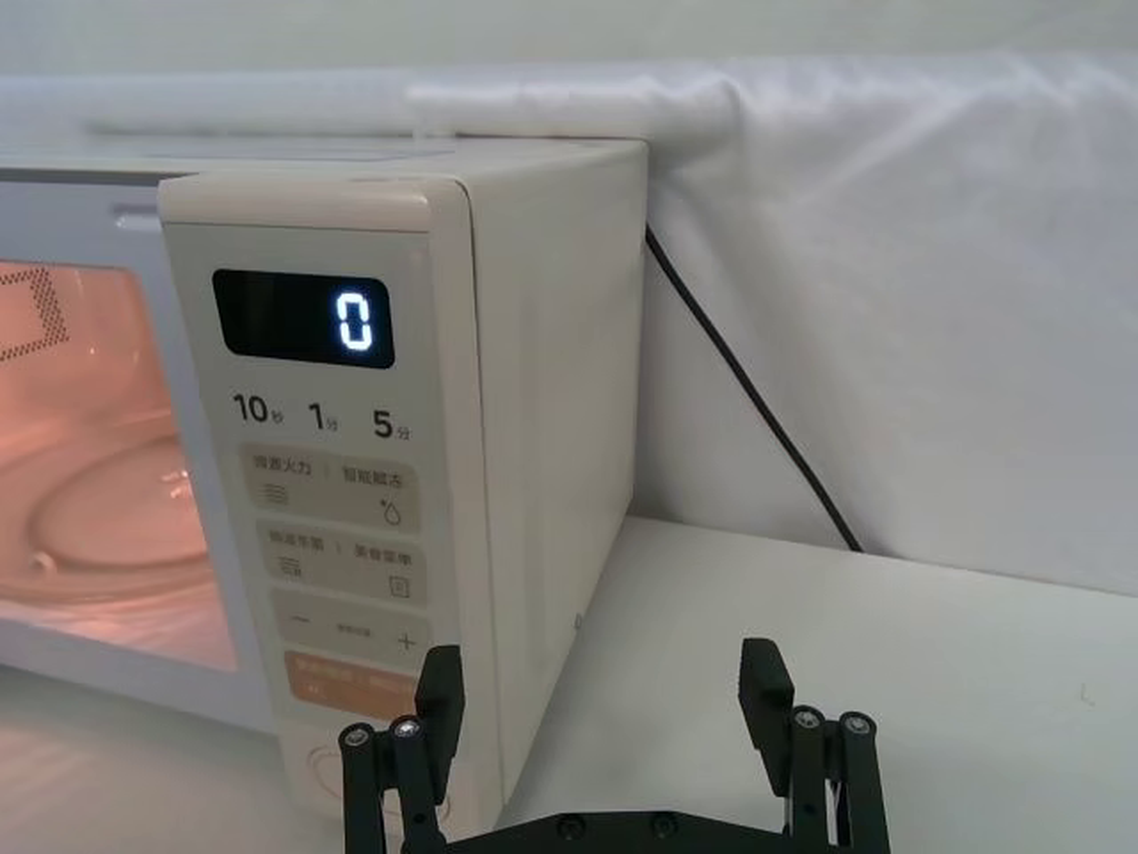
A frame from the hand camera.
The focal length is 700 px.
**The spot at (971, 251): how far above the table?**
204 mm.

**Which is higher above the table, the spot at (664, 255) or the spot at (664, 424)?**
The spot at (664, 255).

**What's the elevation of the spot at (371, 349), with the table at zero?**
211 mm.

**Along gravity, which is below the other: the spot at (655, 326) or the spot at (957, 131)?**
The spot at (655, 326).

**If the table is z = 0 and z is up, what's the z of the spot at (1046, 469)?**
81 mm.

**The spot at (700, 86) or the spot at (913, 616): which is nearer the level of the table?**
The spot at (913, 616).

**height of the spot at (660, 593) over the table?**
0 mm.

